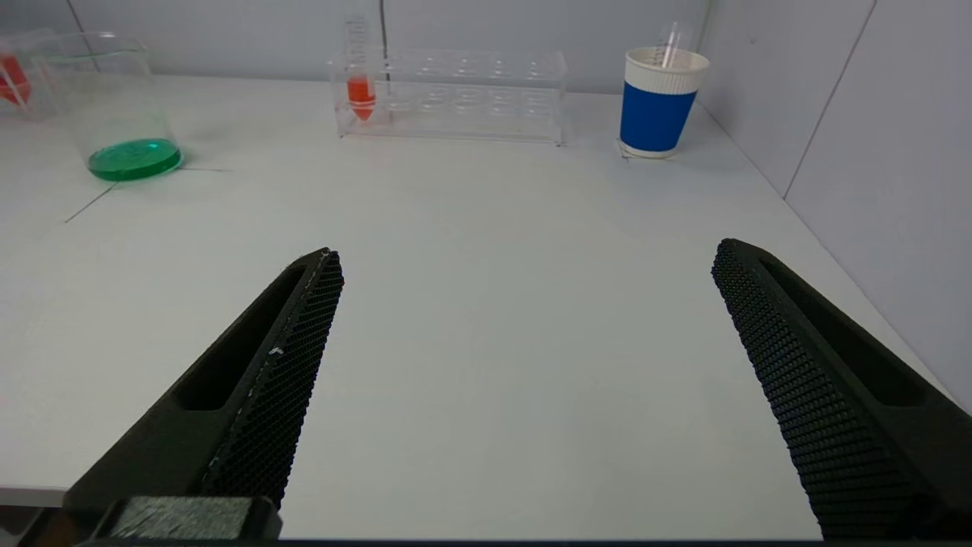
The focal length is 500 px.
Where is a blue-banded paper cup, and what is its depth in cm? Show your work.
Position in the image: (659, 86)
Edge pixels: (657, 157), (666, 67)
Size in the image = √((666 - 657)² + (157 - 67)²) = 90 px
True size ≈ 8.8 cm
Distance from the camera = focal length · true size / size in the image = 500 · 8.8 / 90 = 48.9 cm
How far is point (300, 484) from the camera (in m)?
0.221
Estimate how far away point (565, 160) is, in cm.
49.0
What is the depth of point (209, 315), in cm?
30.3
